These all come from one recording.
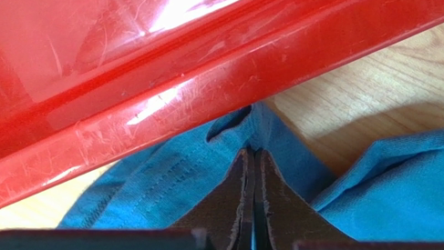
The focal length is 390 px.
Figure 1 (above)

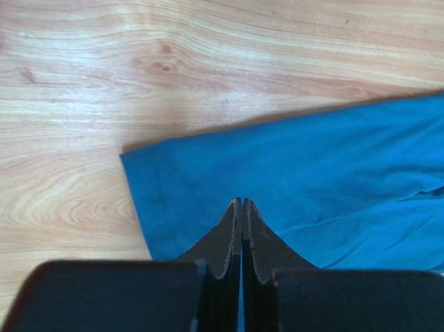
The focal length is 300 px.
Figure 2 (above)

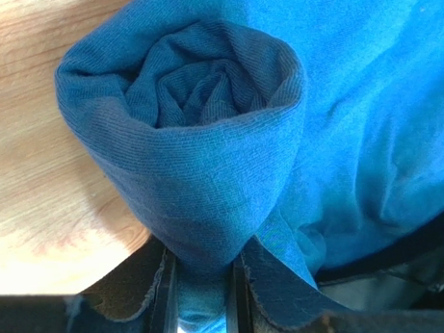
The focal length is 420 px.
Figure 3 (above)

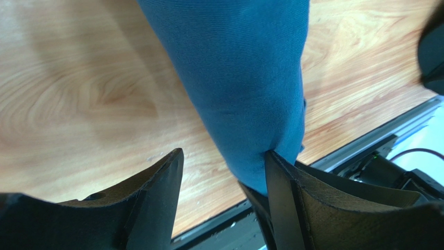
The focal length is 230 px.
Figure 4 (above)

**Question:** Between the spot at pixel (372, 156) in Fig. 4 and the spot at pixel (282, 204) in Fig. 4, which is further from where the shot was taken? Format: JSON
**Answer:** {"answer": "spot at pixel (372, 156) in Fig. 4"}

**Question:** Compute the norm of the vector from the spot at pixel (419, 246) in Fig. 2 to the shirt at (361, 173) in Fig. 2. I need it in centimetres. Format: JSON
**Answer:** {"answer_cm": 12.5}

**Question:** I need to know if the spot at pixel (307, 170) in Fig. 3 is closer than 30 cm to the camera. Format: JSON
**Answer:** {"answer": true}

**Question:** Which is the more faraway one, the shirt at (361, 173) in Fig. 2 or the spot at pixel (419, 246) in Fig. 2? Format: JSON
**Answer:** {"answer": "spot at pixel (419, 246) in Fig. 2"}

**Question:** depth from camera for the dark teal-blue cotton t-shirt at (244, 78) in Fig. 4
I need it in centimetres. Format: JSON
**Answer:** {"answer_cm": 11.3}

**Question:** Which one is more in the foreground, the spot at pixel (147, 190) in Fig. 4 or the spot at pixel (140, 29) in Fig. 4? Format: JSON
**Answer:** {"answer": "spot at pixel (147, 190) in Fig. 4"}

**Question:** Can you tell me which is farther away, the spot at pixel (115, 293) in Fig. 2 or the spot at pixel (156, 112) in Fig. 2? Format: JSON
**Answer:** {"answer": "spot at pixel (156, 112) in Fig. 2"}

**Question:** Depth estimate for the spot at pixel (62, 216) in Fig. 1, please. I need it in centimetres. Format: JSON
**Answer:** {"answer_cm": 22.1}

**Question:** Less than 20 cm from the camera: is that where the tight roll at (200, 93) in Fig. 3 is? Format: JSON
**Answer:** {"answer": true}

